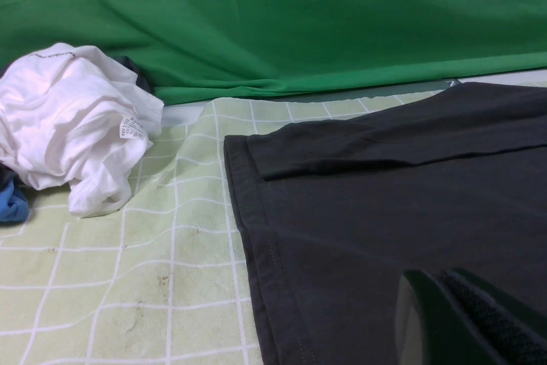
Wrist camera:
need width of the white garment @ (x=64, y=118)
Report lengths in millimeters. ~168 millimeters
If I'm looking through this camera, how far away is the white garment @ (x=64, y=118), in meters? ~0.43 meters
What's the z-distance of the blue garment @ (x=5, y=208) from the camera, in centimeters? ~40 centimeters
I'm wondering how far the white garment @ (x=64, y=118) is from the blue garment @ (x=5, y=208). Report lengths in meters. ~0.10 meters
